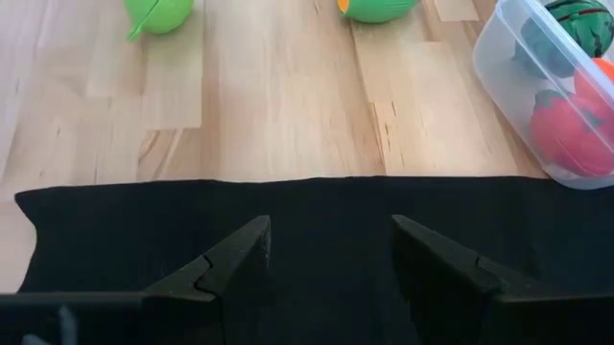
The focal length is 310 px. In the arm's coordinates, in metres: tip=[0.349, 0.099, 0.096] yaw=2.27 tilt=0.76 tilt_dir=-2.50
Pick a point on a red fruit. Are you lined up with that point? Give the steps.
Red fruit: pixel (568, 142)
Where the gripper would land if lowered vertically: (313, 263)
Gap right in the picture ≈ 0.182 m
Gap up in the picture ≈ 0.082 m
Picture right, in the arm's axes = (cos(yaw), sin(yaw)) = (cos(2.27), sin(2.27)) = (-0.644, 0.765)
Picture up, in the arm's axes = (-sin(yaw), cos(yaw)) = (-0.765, -0.644)
Move = gap right × picture right + gap up × picture up = 0.182 × (-0.644, 0.765) + 0.082 × (-0.765, -0.644) = (-0.180, 0.086) m
Target = tip + move = (0.349, 0.099) + (-0.180, 0.086) = (0.169, 0.185) m
Distance to move = √((-0.180)² + 0.086²) = 0.199 m
Lined up (within 0.02 m)? 0.199 ≥ 0.02, so no
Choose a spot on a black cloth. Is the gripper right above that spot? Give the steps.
Black cloth: pixel (122, 233)
Where the gripper would land if lowered vertically: (313, 263)
Gap right in the picture ≈ -0.121 m
Gap up in the picture ≈ 0.015 m
Picture right, in the arm's axes = (cos(yaw), sin(yaw)) = (cos(2.27), sin(2.27)) = (-0.644, 0.765)
Picture up, in the arm's axes = (-sin(yaw), cos(yaw)) = (-0.765, -0.644)
Move = gap right × picture right + gap up × picture up = -0.121 × (-0.644, 0.765) + 0.015 × (-0.765, -0.644) = (0.066, -0.102) m
Target = tip + move = (0.349, 0.099) + (0.066, -0.102) = (0.415, -0.003) m
Distance to move = √(0.066² + (-0.102)²) = 0.121 m
Lined up (within 0.02 m)? 0.121 ≥ 0.02, so no
